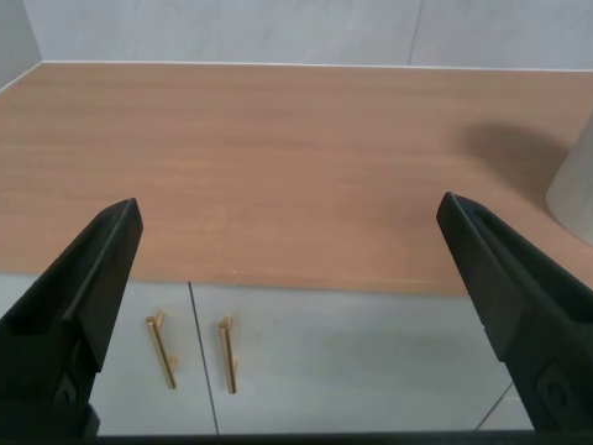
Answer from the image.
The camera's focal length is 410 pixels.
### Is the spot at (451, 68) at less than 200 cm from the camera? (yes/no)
Yes

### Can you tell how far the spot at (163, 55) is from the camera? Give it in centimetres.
78.7 cm

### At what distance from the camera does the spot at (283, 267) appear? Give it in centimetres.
35.5 cm

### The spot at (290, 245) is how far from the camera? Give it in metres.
0.378 m

